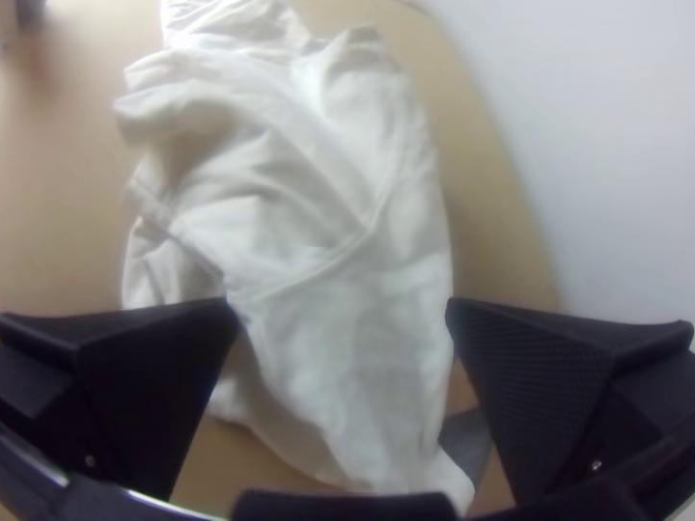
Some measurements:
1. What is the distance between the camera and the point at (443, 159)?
Around 35.6 centimetres.
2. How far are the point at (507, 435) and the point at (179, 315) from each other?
Around 9.0 centimetres.
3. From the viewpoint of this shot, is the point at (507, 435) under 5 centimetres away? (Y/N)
N.
